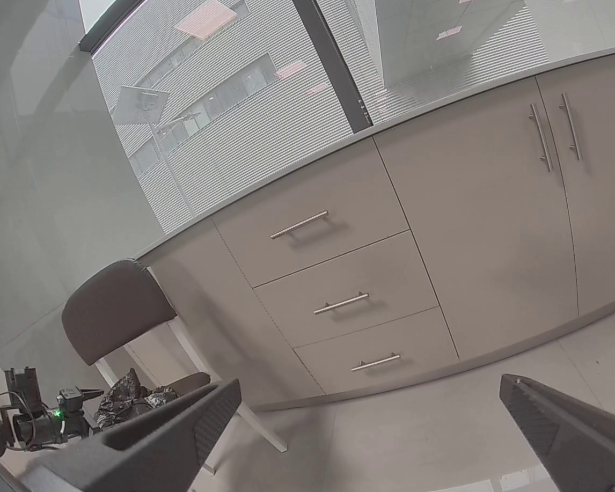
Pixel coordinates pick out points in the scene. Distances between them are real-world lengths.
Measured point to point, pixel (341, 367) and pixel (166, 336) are six hundred forty-three millimetres apart.
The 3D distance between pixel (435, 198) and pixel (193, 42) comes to one thousand one hundred ninety-three millimetres.
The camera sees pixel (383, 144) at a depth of five hundred thirty-six millimetres.
